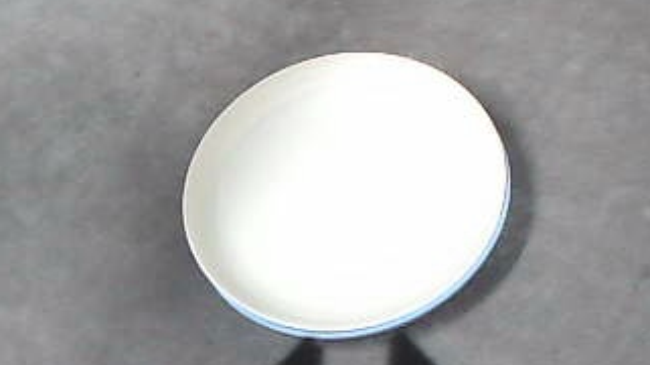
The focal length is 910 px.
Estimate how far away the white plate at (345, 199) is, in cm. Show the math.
Real size ≈ 20.0 cm
Opposite edges: (202, 267), (491, 122)
Size in pixels = √((491 - 202)² + (267 - 122)²) = 323 px
Distance from the camera = focal length × real size / size in pixels = 910 × 20.0 / 323 = 56.3 cm
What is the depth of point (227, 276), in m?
0.551
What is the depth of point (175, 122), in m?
0.667
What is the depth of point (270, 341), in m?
0.542
